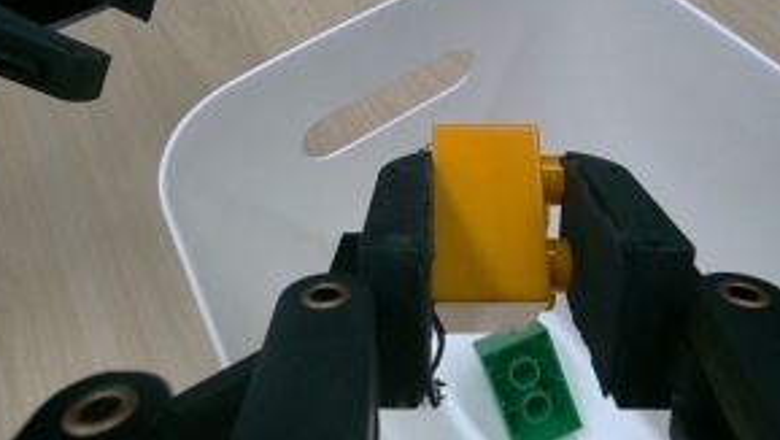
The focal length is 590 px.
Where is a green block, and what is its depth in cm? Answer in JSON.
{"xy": [516, 354], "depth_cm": 25.0}
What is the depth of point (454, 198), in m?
0.104
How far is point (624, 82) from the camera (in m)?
0.246
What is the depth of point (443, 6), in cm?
22.5
